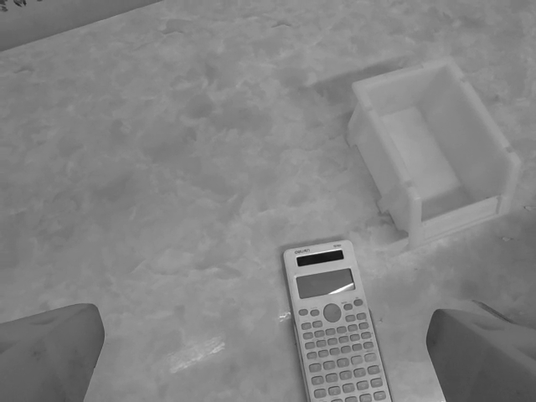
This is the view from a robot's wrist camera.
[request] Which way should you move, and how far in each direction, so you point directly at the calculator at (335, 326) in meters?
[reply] right: 0.072, then down: 0.188
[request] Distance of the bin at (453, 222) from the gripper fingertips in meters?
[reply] 0.320
